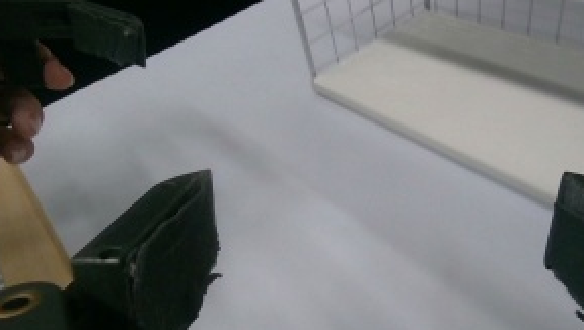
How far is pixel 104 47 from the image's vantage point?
0.775 feet

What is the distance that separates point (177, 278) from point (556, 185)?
237 mm

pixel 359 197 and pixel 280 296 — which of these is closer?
pixel 280 296

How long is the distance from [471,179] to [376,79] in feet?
0.421

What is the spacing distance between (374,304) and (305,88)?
231 mm

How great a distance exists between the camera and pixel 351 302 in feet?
0.767

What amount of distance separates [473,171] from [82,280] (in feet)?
0.857

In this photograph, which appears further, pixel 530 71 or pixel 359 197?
pixel 530 71

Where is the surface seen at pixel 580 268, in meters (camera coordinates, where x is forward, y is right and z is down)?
(0.080, 0.056, 0.020)

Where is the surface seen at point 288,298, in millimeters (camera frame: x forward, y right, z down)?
(246, -1, 75)

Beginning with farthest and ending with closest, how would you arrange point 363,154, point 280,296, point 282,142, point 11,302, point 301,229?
point 282,142
point 363,154
point 301,229
point 280,296
point 11,302

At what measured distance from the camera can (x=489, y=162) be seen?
26.5cm

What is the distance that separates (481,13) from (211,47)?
29.2 cm

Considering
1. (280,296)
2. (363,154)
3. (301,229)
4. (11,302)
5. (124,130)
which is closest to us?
(11,302)

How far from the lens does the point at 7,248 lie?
366 millimetres

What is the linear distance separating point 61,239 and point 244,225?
0.456 feet

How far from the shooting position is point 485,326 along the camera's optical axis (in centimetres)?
20.4

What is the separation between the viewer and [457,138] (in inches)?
11.39

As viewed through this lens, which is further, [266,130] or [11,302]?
[266,130]

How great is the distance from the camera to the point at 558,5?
0.393 metres

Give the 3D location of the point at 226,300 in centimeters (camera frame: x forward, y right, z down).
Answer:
(25.6, -3.7, 7.8)

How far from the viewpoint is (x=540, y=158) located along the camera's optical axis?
0.257 m

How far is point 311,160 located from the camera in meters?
0.328
